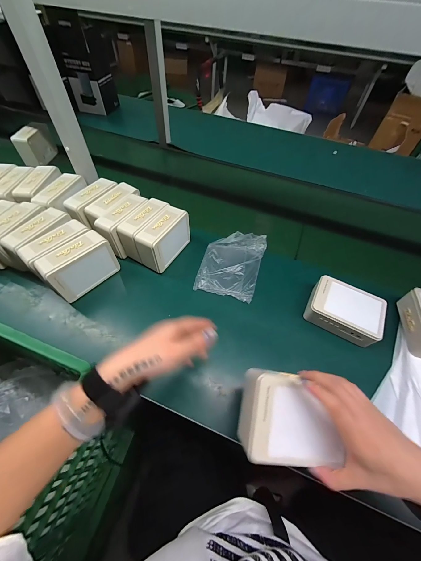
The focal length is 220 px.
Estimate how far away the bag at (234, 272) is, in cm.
56.1
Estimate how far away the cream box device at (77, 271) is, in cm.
49.6
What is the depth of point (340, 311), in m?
0.462
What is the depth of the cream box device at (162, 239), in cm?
55.0
